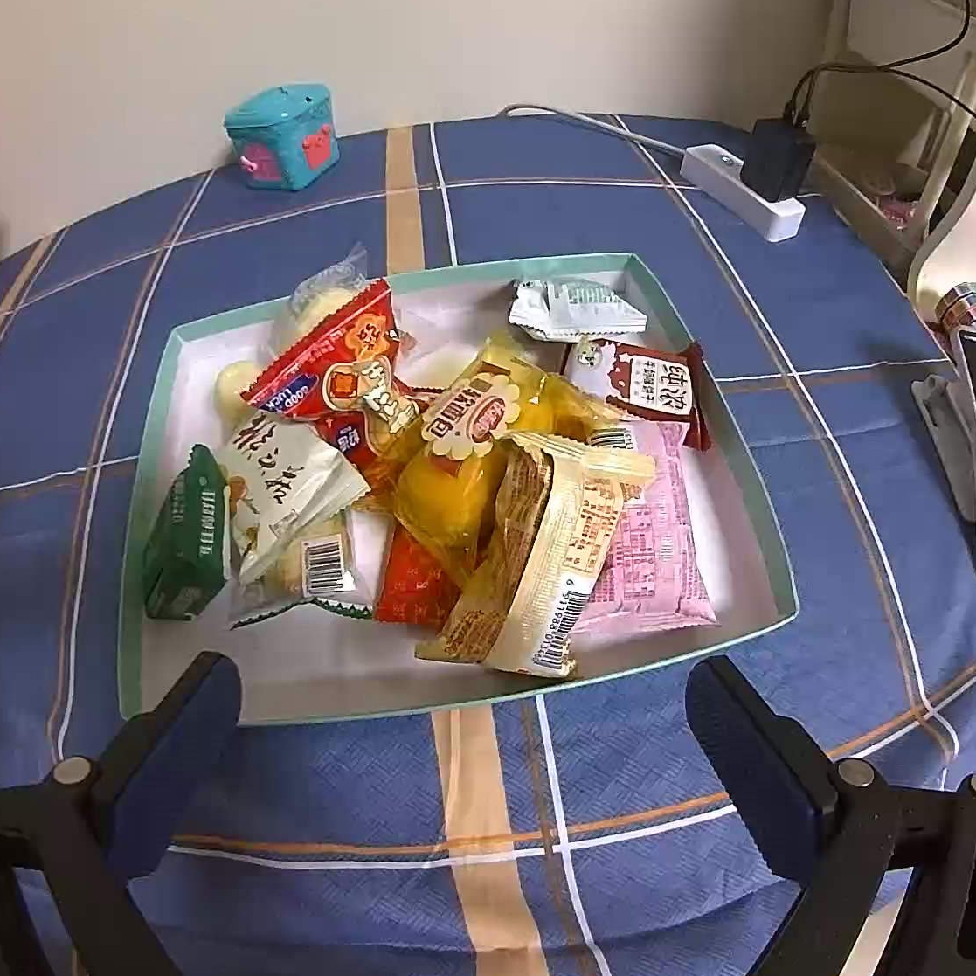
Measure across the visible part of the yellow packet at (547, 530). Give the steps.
Real size ≈ 8.4 cm
Edges: (491, 666), (583, 445)
Size in the image = sqrt((583 - 491)^2 + (666 - 445)^2) = 239 px
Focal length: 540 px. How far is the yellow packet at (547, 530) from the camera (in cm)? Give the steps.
Distance from the camera = focal length * real size / size in the image = 540 * 8.4 / 239 = 19.0 cm
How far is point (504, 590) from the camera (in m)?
0.181
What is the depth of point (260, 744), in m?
0.202
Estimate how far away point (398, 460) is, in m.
0.218
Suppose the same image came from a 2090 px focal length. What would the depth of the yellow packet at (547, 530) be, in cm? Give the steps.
Distance from the camera = focal length * real size / size in the image = 2090 * 8.4 / 239 = 73.5 cm
